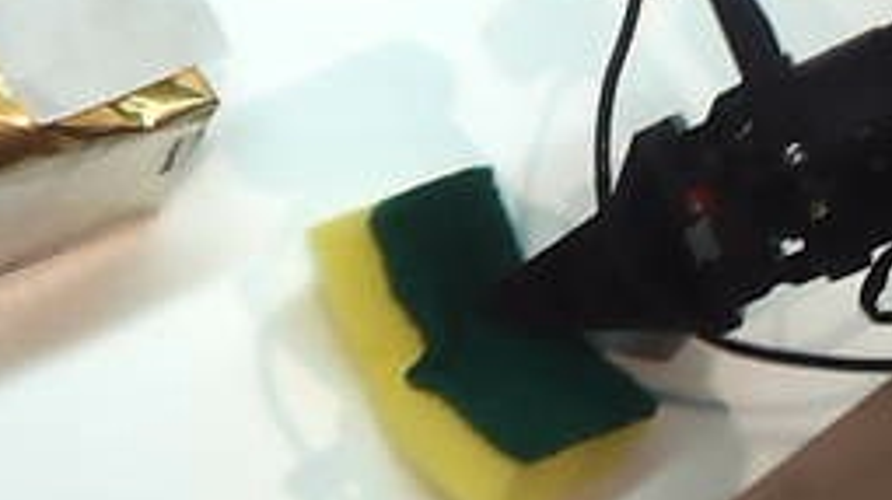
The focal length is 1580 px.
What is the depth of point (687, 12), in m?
0.584
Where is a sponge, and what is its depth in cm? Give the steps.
Position in the image: (508, 414)
Edges: (370, 207), (571, 490)
Size in the image = √((571 - 370)² + (490 - 207)²) = 347 px
True size ≈ 10.3 cm
Depth = focal length × true size / size in the image = 1580 × 10.3 / 347 = 46.9 cm
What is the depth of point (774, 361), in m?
0.527
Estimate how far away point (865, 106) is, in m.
0.426
